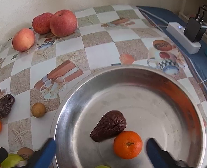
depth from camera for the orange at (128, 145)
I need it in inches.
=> 5.0 in
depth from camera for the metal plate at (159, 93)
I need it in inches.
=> 7.4 in
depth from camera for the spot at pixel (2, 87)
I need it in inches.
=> 8.9 in
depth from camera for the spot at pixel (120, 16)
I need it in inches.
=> 13.5 in
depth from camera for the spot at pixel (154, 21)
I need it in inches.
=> 13.1 in
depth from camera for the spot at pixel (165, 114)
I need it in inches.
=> 6.8 in
